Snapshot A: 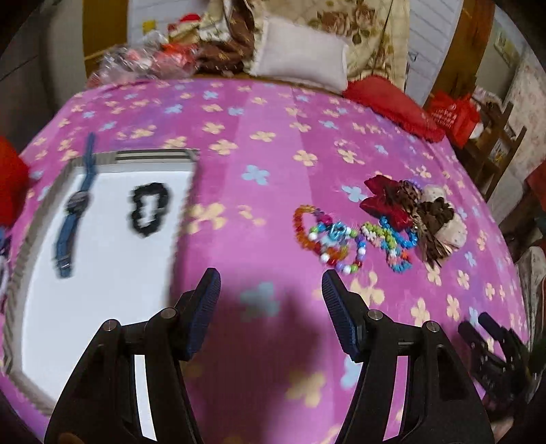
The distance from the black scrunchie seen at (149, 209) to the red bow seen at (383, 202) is 0.304 m.
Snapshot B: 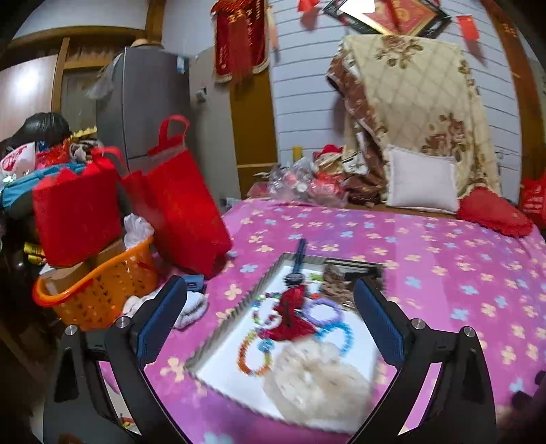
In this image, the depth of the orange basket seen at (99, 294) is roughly 0.280 m.
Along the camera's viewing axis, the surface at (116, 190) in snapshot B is 0.328 m out.
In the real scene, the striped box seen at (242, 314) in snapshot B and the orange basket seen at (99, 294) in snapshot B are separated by 0.277 m, point to point.
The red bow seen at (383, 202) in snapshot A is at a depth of 0.264 m.
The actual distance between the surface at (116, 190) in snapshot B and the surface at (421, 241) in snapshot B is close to 0.769 m.
